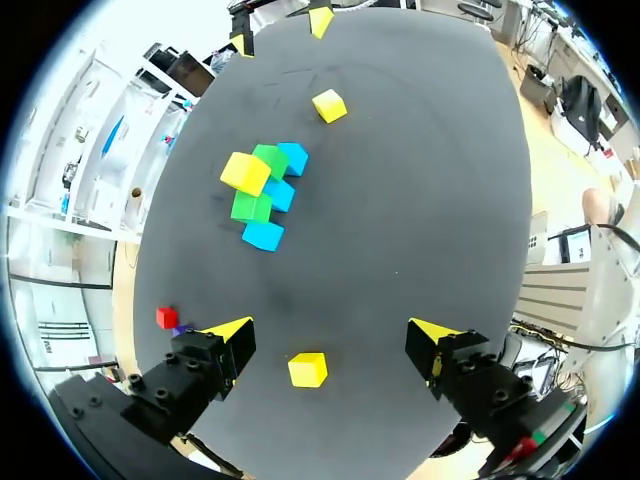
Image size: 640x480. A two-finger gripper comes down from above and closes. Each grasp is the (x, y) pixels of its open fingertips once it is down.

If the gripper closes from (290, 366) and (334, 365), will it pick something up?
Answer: Yes

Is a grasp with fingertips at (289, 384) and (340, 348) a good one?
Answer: Yes

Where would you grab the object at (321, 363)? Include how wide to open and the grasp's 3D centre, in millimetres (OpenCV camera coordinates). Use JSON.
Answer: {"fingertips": [[289, 347], [333, 384]], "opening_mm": 65, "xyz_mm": [-20, 136, 204]}

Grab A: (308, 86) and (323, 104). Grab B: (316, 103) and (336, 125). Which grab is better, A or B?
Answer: B

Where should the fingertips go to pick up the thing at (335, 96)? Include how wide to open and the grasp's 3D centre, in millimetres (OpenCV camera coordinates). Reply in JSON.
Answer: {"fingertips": [[314, 120], [347, 101]], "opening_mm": 53, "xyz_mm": [2, -179, 241]}

